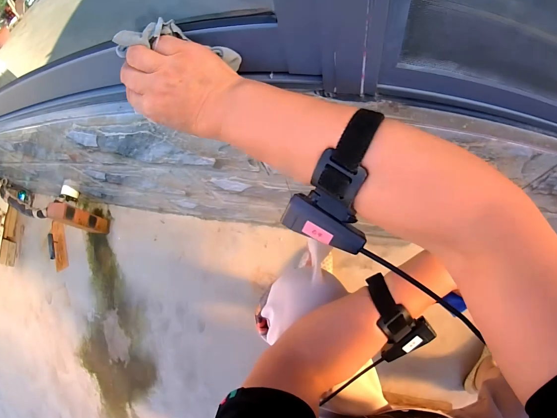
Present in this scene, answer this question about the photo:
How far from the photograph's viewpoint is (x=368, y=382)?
1.296 feet

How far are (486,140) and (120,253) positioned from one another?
3.667 ft

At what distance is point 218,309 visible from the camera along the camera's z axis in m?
0.88

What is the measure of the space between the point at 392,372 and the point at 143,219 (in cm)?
94.0

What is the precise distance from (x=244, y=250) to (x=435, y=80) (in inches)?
29.58

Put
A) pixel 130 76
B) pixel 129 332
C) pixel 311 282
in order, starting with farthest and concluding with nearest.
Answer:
pixel 129 332 → pixel 311 282 → pixel 130 76

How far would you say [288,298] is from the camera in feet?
1.24

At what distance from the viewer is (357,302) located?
1.091 ft

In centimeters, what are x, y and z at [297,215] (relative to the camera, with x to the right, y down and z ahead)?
(1.6, 0.5, 24.9)

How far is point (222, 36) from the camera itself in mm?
255

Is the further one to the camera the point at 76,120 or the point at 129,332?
the point at 129,332

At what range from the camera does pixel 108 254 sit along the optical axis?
1026 millimetres

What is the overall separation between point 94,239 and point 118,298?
266 millimetres

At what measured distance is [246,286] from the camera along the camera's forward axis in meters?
0.88

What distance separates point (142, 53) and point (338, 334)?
35.2 cm

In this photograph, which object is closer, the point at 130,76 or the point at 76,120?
the point at 130,76

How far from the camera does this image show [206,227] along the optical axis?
955 mm

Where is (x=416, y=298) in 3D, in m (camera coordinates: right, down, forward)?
(0.154, 0.103, 0.310)

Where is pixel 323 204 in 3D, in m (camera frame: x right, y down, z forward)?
(0.035, -0.003, 0.239)

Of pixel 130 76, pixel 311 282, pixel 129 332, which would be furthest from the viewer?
pixel 129 332

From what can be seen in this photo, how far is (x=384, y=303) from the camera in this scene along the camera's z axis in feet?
0.99

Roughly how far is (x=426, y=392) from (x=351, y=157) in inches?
33.30
